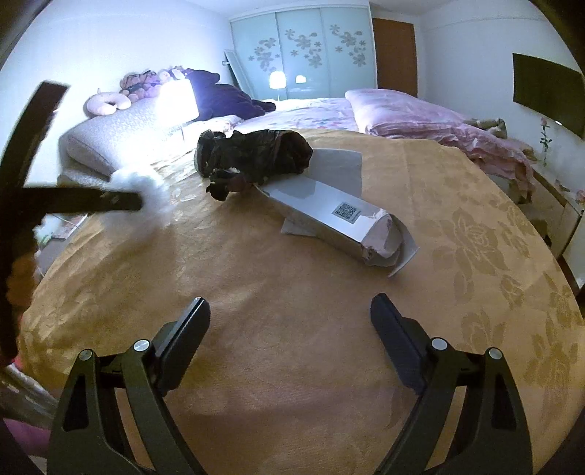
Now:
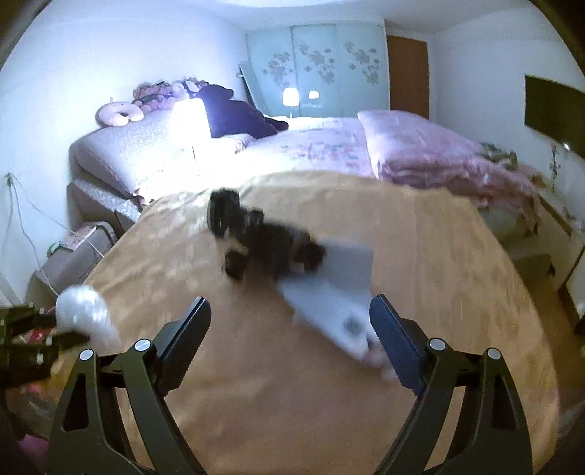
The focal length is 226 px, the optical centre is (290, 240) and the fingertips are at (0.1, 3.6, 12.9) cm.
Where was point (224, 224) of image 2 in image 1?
[211, 164]
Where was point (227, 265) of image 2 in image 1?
[211, 186]
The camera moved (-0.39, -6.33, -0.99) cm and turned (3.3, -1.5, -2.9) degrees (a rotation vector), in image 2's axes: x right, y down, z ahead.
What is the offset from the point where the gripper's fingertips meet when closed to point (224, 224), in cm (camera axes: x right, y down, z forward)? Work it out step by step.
In image 1: (211, 164)
Lens distortion: too large to triangulate
Depth ≈ 27.1 cm
Right of the camera ≈ -8.2 cm
Down from the camera ≈ -2.0 cm
Offset = (right, down, depth) − fingertips = (-8.2, -2.0, 27.1) − (0.1, 3.6, 12.9) = (-8.3, -5.6, 14.2) cm
Between the fingers? no
